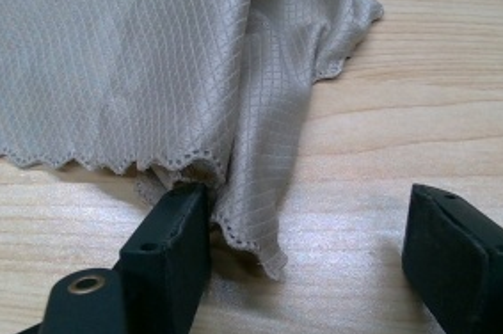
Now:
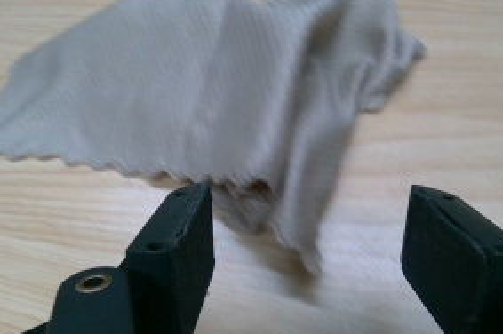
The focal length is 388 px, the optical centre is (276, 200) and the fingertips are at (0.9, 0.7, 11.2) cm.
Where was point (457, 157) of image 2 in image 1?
[429, 128]
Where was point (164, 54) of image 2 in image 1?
[66, 8]
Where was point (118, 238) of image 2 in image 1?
[13, 253]
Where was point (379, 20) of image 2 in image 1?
out of view
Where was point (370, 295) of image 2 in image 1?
[347, 299]
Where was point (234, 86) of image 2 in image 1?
[162, 47]
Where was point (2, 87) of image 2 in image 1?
out of view
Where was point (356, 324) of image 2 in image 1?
out of view
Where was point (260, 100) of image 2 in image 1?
[197, 62]
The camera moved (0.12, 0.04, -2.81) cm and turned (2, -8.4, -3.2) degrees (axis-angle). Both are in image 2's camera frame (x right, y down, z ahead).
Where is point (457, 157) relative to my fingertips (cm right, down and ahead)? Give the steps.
In image 1: (429, 128)
Lens distortion: small
Corrected for the turn = (429, 128) rotated by (-2, 8.4, 3.2) degrees = (502, 148)
Parallax in x = 502 - 457 = 45 px
Pixels from centre = 502 - 276 = 226 px
Depth = (focal length * move right - pixels from centre * move ahead) / parallax = (388 * 0.12 - 226 * (-2.81)) / 45 = (46.56 - (-635.06)) / 45 = 681.62 / 45 = 15.1 cm
Right of the camera = (x - centre x) * depth / focal length = (457 - 276) * 15.1 / 388 = 7.0 cm
Down from the camera = (y - centre y) * depth / focal length = (157 - 200) * 15.1 / 388 = -1.7 cm
Offset = (right, down, depth) - fingertips = (7.0, -1.7, 15.1) - (0.9, 0.7, 11.2) = (6.1, -2.4, 3.9) cm
Would closing now pinch that exact spot? no
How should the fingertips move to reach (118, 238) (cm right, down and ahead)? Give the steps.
In image 1: (13, 253)
Lens distortion: small
Corrected for the turn = (13, 253) rotated by (-2, 8.4, 3.2) degrees = (85, 250)
Parallax in x = 85 - 118 = -33 px
Pixels from centre = 85 - 276 = -191 px
Depth = (focal length * move right - pixels from centre * move ahead) / parallax = (388 * 0.12 - (-191) * (-2.81)) / (-33) = (46.56 - 536.71) / (-33) = -490.15 / (-33) = 14.9 cm
Right of the camera = (x - centre x) * depth / focal length = (118 - 276) * 14.9 / 388 = -6.1 cm
Down from the camera = (y - centre y) * depth / focal length = (238 - 200) * 14.9 / 388 = 1.5 cm
Offset = (right, down, depth) - fingertips = (-6.1, 1.5, 14.9) - (0.9, 0.7, 11.2) = (-7.0, 0.8, 3.7) cm
Would closing now pinch that exact spot? no
